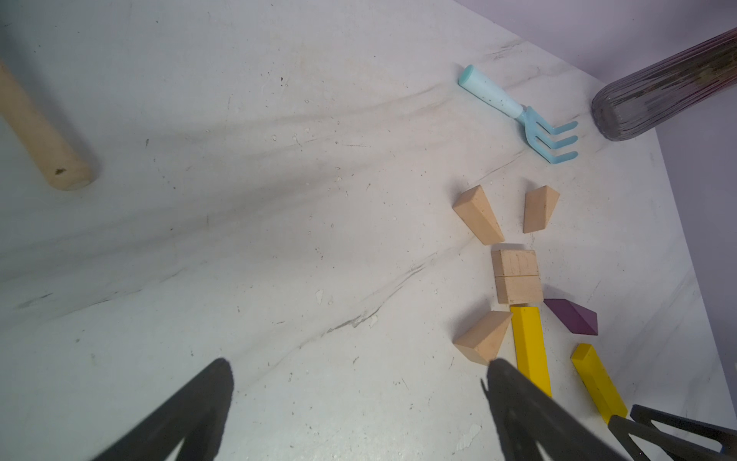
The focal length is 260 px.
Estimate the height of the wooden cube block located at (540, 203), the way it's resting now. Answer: 2.9 cm
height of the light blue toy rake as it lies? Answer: 2.0 cm
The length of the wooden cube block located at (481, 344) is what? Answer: 6.0 cm
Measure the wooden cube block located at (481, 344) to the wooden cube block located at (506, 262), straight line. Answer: 10.1 cm
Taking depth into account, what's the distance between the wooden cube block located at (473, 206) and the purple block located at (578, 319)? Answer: 19.3 cm
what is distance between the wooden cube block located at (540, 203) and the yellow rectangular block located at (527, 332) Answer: 15.4 cm
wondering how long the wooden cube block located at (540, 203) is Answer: 5.7 cm
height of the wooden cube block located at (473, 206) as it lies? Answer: 3.0 cm
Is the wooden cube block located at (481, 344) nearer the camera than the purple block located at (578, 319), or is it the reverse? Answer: The wooden cube block
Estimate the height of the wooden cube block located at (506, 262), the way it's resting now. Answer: 1.5 cm
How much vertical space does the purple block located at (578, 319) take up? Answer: 2.9 cm
